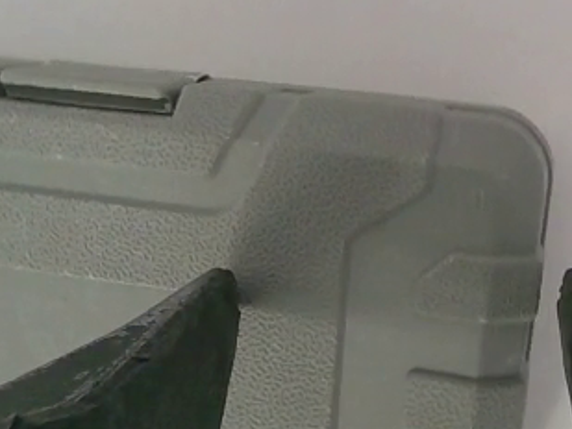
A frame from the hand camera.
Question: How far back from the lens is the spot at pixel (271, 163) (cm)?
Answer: Around 14.3 cm

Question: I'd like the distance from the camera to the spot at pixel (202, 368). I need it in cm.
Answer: Around 12.6 cm

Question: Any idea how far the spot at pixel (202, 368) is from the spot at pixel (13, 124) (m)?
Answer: Around 0.071 m

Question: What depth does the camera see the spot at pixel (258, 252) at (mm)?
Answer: Around 148 mm

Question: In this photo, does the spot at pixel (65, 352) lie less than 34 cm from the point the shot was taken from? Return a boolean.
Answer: True

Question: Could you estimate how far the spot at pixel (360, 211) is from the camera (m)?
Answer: Around 0.140 m

